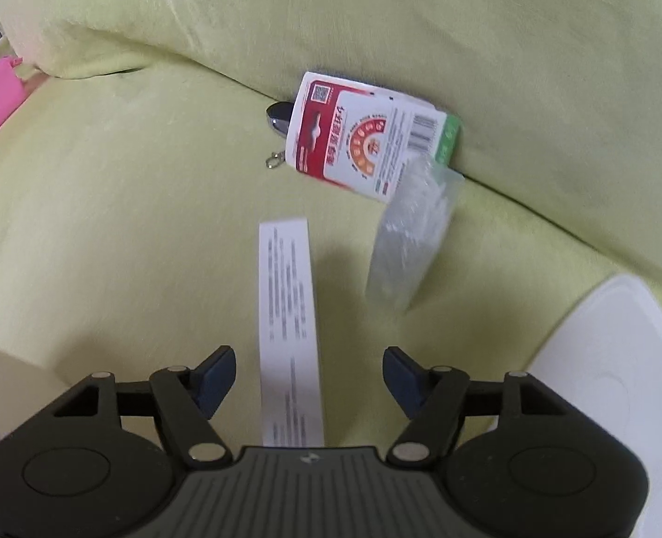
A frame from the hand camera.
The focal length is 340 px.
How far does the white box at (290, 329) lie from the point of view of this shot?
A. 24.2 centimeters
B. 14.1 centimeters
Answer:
B
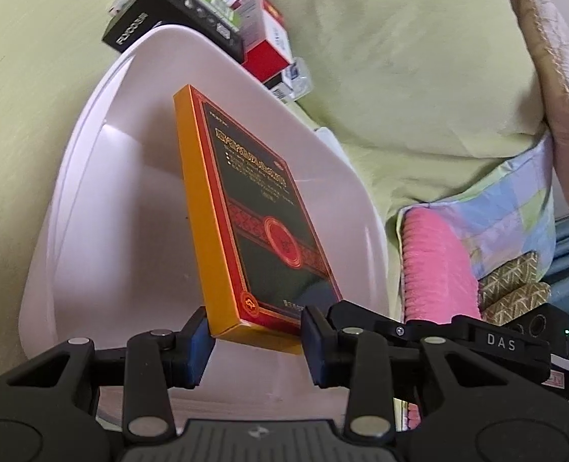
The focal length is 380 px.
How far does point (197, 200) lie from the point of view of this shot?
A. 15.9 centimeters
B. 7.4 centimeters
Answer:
A
